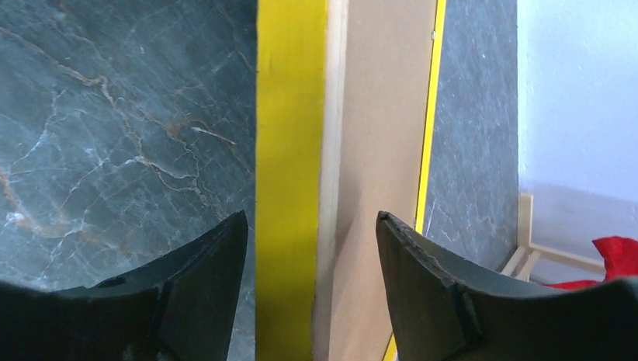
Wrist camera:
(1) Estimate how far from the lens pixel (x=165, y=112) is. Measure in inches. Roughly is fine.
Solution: About 8 in.
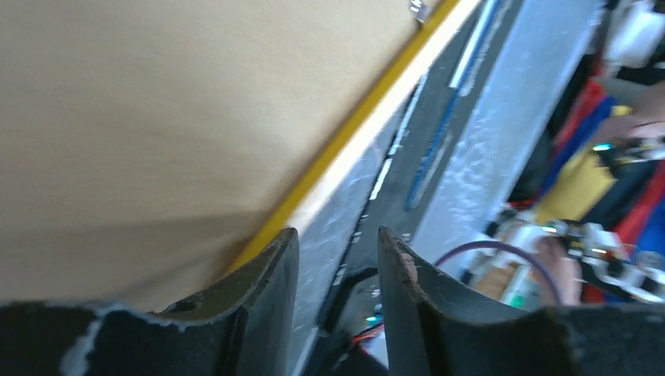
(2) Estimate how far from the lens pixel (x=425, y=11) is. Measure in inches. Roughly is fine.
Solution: About 8 in.
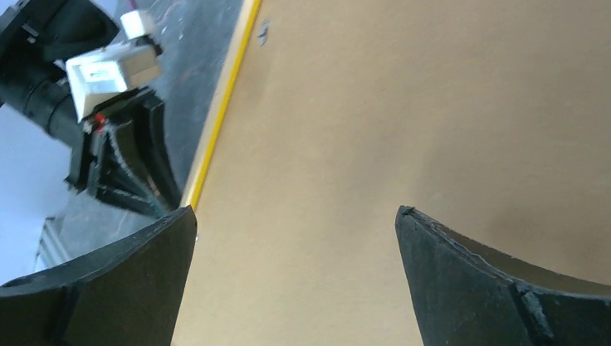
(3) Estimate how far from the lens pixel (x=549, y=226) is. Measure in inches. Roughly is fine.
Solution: About 7 in.
